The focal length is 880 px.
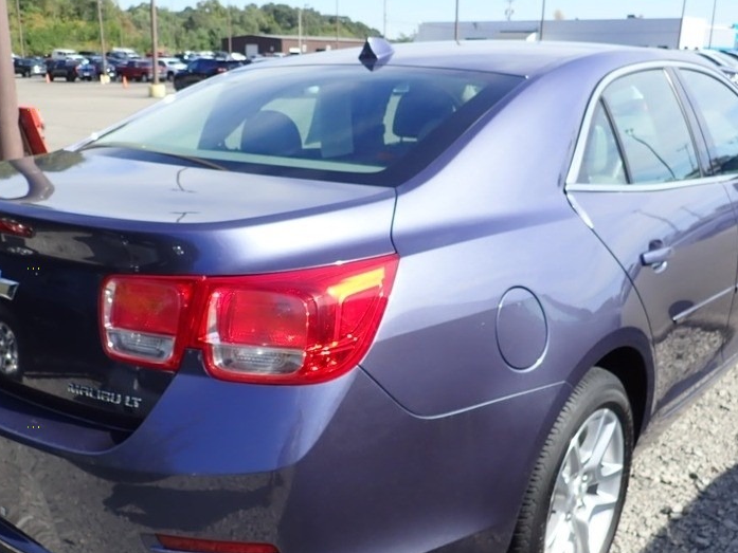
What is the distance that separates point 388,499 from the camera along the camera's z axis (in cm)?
195

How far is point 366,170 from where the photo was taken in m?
2.35

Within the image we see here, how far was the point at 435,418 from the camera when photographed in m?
2.00

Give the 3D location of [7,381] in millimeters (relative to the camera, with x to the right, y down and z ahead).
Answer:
(-902, 262, 2181)

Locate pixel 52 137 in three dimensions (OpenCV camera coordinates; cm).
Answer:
(-547, -240, 1524)

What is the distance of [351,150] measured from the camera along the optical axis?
258 centimetres

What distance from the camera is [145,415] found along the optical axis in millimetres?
1882

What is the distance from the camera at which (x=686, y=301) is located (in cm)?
304

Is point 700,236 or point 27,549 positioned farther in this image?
point 700,236

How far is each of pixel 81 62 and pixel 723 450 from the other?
54.0 metres

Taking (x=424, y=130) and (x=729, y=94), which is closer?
(x=424, y=130)

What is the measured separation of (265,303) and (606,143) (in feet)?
4.89

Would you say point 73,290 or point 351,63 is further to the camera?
point 351,63

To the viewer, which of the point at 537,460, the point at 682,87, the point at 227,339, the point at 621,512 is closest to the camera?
the point at 227,339

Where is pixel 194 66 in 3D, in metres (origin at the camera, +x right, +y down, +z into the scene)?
(-8.11, -9.77, 41.10)

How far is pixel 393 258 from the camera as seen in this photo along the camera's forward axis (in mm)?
1981

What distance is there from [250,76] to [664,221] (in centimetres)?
165

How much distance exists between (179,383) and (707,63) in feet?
9.63

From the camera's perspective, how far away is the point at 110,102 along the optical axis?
1094 inches

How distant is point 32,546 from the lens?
83.1 inches

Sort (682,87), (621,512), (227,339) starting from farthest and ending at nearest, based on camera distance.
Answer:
(682,87) → (621,512) → (227,339)

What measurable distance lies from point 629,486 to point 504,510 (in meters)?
1.45

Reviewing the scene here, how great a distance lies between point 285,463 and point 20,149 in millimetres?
5694
